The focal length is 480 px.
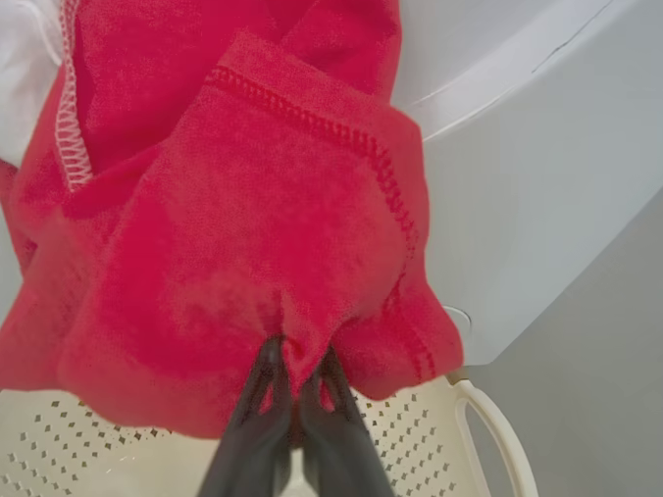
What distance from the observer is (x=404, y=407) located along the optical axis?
0.312m

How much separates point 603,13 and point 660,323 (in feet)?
1.491

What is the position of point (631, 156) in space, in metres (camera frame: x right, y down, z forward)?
(0.148, -0.046, 0.242)

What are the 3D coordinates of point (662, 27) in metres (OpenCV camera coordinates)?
(0.127, -0.085, 0.186)

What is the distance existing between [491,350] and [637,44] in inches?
10.86

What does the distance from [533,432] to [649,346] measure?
178 mm

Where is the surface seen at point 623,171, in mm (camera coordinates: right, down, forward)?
(149, -40, 249)

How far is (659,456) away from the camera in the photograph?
42.4cm

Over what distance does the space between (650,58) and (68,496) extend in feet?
1.402

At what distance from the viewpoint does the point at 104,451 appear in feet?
1.128

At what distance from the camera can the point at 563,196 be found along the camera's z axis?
0.259 metres

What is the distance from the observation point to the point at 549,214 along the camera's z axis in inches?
10.63

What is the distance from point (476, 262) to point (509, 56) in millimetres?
136

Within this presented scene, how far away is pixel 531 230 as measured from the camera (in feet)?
0.918

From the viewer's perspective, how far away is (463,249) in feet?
0.938

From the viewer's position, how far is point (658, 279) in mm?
556

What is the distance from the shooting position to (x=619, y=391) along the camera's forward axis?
46.0cm

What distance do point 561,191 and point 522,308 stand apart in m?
0.127
